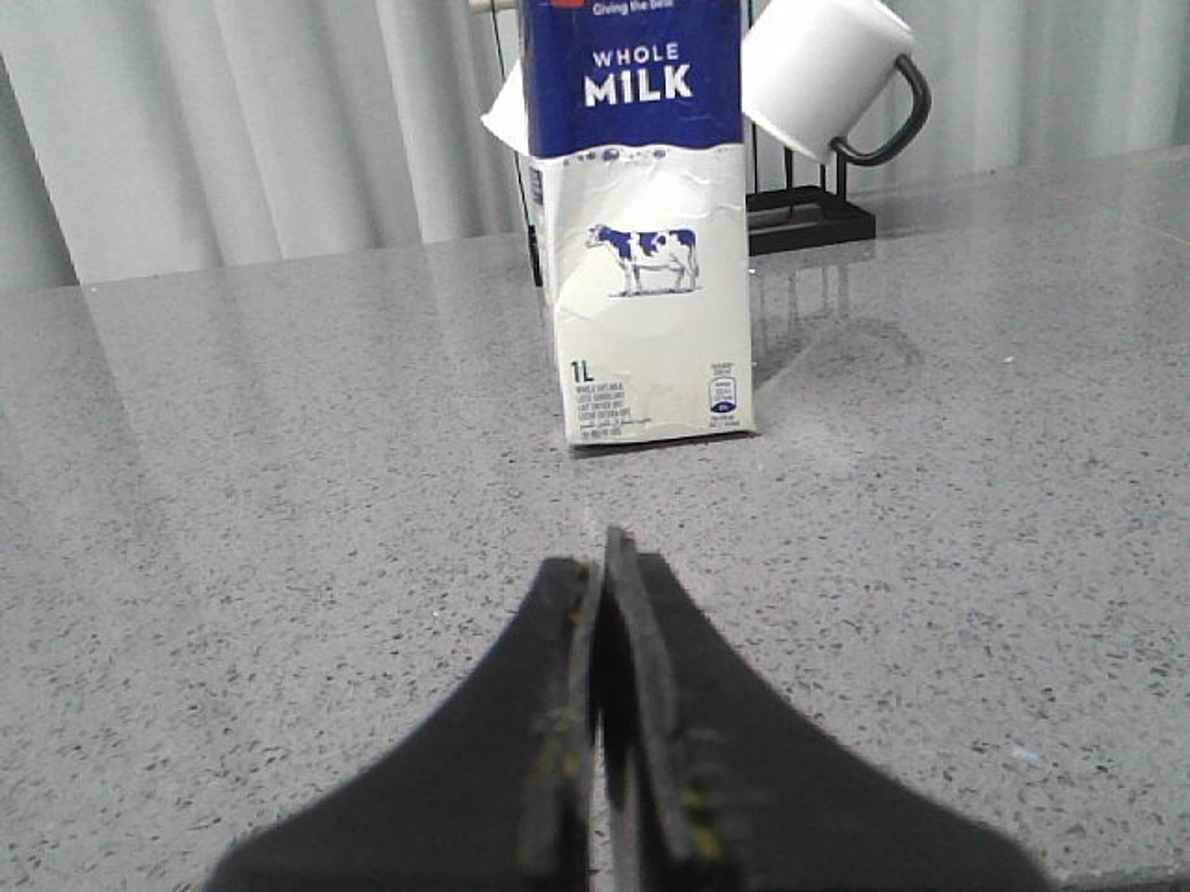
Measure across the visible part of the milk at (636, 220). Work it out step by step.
Physical span ~ 7.2 cm
Edges: (542, 224), (747, 217)
Span in the image = sqrt((747 - 542)**2 + (224 - 217)**2) = 205 px
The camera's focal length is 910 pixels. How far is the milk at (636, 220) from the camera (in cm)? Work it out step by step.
Distance from the camera = focal length * physical span / span in the image = 910 * 7.2 / 205 = 32.0 cm
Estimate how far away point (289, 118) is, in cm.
71.2
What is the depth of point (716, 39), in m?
0.298
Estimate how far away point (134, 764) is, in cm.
22.8
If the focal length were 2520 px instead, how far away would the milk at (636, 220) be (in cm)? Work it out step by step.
Distance from the camera = focal length * physical span / span in the image = 2520 * 7.2 / 205 = 88.5 cm
